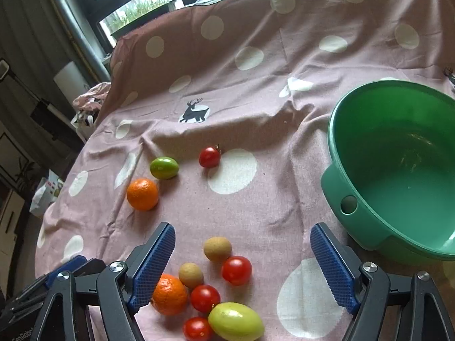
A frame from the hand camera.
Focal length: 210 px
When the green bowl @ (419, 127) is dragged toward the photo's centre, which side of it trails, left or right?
Right.
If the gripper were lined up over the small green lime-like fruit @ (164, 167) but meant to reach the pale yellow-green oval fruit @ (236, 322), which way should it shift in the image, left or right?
Right.
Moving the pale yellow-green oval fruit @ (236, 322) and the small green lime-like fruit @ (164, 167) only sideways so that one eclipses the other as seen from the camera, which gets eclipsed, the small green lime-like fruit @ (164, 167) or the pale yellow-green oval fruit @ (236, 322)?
The small green lime-like fruit.
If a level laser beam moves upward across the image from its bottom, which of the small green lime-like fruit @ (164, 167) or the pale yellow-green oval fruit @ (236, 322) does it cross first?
The pale yellow-green oval fruit.
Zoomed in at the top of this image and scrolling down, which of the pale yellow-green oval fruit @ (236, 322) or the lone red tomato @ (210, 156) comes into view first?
The lone red tomato.
